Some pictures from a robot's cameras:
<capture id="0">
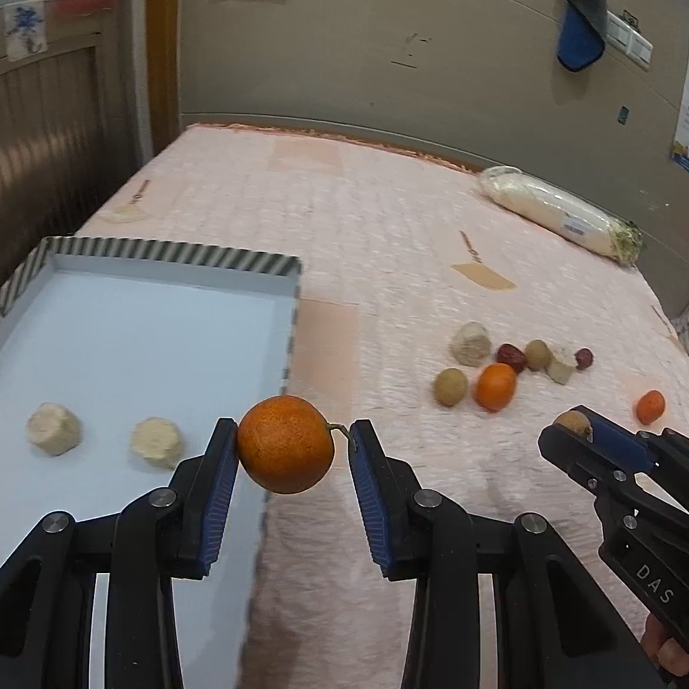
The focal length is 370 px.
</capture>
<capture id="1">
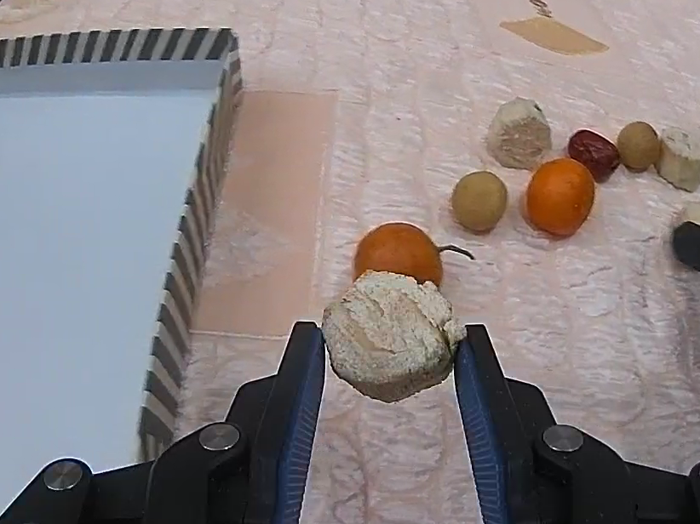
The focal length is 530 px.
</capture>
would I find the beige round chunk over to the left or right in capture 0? Left.
